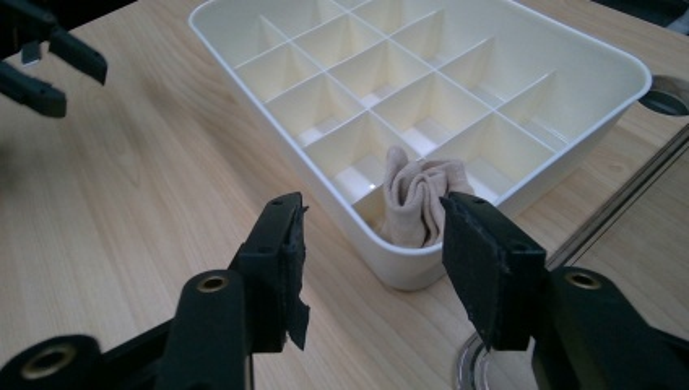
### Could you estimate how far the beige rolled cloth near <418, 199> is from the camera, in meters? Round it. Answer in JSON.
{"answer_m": 0.19}

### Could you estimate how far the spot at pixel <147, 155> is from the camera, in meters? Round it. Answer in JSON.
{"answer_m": 0.32}

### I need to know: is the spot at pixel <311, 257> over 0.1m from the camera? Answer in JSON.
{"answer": true}

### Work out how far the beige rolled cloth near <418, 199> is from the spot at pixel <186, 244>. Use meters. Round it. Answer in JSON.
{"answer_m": 0.18}

